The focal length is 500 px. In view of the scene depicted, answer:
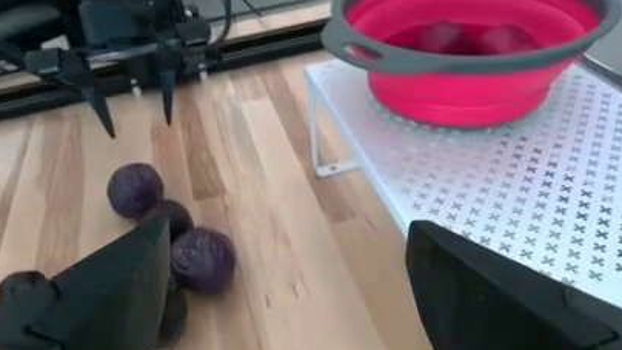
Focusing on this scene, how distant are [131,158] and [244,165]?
0.158m

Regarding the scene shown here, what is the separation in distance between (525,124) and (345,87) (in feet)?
0.495

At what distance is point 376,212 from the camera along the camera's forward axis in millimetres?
539

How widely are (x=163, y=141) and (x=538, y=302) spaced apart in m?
0.633

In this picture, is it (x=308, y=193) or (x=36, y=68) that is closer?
(x=36, y=68)

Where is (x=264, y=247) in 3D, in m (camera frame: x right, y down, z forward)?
(-0.049, 0.073, 0.507)

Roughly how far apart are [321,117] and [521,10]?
28.4 centimetres

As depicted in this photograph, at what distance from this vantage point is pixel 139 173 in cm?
52.1

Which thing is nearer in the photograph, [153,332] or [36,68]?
[153,332]

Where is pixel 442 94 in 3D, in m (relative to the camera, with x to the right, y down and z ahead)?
(0.091, -0.057, 0.366)

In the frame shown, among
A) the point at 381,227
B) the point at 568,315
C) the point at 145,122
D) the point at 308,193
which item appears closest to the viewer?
the point at 568,315

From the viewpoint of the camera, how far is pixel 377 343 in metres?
0.425

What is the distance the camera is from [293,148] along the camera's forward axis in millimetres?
630

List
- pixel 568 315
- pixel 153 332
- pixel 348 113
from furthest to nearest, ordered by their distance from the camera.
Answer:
pixel 348 113
pixel 153 332
pixel 568 315

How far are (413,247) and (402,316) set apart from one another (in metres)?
0.355

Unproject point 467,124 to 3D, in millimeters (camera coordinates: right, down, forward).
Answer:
(116, -39, 392)

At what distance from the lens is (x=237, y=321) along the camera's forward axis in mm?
441

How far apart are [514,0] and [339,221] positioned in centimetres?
26.1

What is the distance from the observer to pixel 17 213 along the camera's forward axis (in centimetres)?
56.3

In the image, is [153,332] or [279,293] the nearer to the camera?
[153,332]

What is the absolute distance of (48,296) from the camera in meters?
0.065

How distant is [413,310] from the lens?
1.467ft

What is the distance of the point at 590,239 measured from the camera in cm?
32.4
